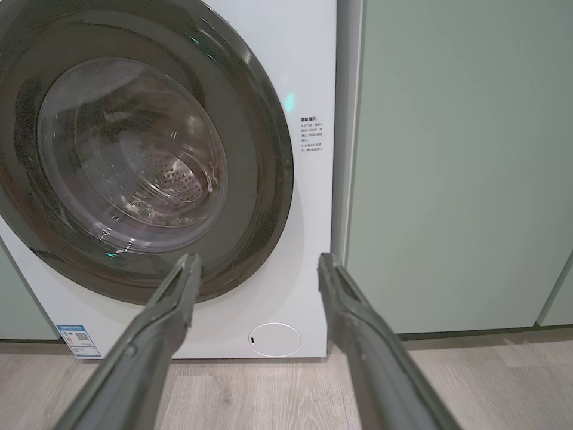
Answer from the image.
the surface at column 513, row 45 depth from viewpoint: 0.42 m
the surface at column 205, row 135 camera distance: 0.43 m
distance between the surface at column 352, row 247 and the surface at column 205, row 135: 0.32 m
the surface at column 338, row 368 z-depth: 0.68 m
the surface at column 352, row 247 behind the surface at column 452, row 53 (depth): 0.13 m
closest to lens, the surface at column 202, row 412 or the surface at column 393, row 57: the surface at column 393, row 57
estimated 3D distance, the surface at column 338, row 368 to the surface at column 202, row 412: 0.31 m
